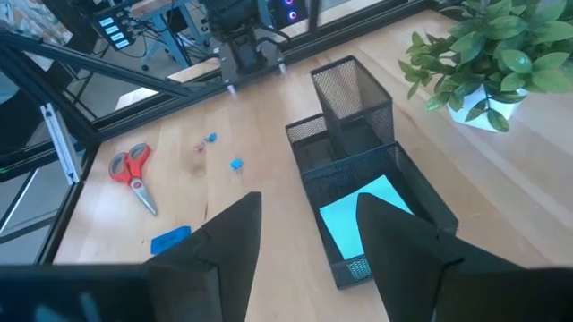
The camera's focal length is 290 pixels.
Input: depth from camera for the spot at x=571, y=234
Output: 23.2 centimeters
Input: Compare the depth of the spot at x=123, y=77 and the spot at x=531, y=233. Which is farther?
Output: The spot at x=123, y=77
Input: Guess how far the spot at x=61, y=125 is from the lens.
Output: 52.8 centimeters
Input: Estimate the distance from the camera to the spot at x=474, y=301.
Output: 5.1 centimeters
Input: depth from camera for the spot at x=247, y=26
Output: 51.7 centimeters
